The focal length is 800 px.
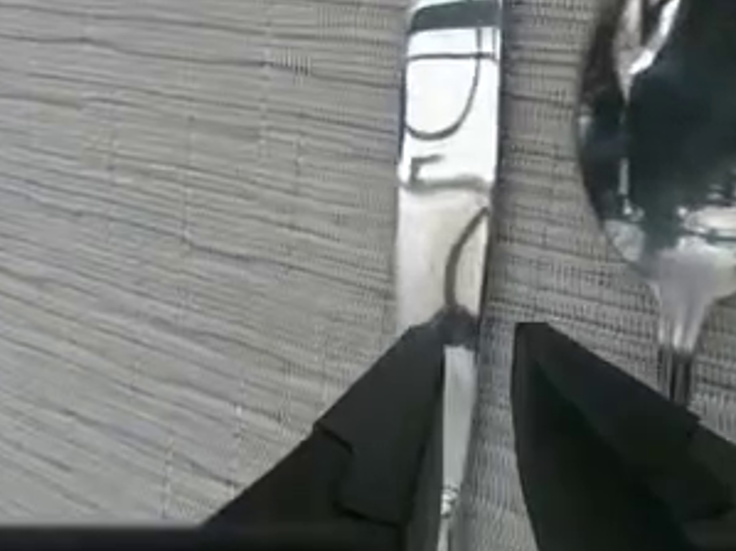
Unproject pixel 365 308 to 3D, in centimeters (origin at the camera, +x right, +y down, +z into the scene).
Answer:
(0.0, 0.6, 16.2)

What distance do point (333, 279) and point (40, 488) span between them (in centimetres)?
11.4

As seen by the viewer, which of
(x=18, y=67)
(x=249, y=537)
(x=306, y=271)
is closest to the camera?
(x=249, y=537)

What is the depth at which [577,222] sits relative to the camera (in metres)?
0.138

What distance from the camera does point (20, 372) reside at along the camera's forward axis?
21.9cm

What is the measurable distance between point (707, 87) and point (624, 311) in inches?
1.74

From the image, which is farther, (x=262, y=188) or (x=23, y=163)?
(x=23, y=163)

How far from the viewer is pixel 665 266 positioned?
0.382ft

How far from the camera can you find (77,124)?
7.68 inches

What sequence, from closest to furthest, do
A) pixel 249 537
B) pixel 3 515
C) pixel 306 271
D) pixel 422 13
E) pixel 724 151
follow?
pixel 249 537, pixel 724 151, pixel 422 13, pixel 306 271, pixel 3 515

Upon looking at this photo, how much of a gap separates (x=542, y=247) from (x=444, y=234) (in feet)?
0.060

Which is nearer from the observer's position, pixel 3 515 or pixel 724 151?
pixel 724 151

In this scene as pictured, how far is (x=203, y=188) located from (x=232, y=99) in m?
0.021

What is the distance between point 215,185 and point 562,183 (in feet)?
0.255

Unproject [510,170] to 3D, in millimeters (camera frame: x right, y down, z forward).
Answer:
(26, -19, 143)

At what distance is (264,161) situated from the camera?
169 millimetres

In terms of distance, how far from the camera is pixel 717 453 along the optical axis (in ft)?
0.222

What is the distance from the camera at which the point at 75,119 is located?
19.5 cm

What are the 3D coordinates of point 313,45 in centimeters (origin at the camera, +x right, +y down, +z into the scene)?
(-1.1, -4.7, 15.9)

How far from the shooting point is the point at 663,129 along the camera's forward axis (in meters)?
0.109

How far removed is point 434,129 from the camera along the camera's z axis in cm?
14.5

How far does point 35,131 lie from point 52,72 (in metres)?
0.016

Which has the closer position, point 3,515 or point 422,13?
point 422,13
